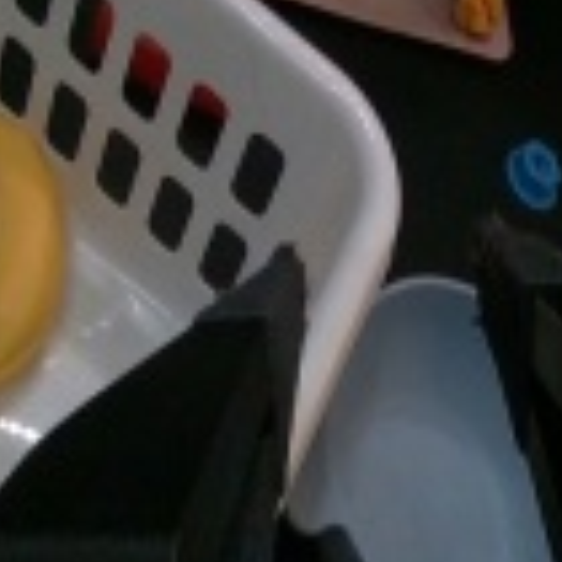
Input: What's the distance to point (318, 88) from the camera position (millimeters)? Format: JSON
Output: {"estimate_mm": 246}
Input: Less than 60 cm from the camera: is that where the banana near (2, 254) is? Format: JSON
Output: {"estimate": true}
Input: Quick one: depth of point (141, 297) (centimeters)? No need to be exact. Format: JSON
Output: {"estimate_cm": 33}
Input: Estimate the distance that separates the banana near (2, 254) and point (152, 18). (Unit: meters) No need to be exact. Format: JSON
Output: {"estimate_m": 0.08}
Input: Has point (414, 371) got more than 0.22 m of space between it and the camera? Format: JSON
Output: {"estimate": true}
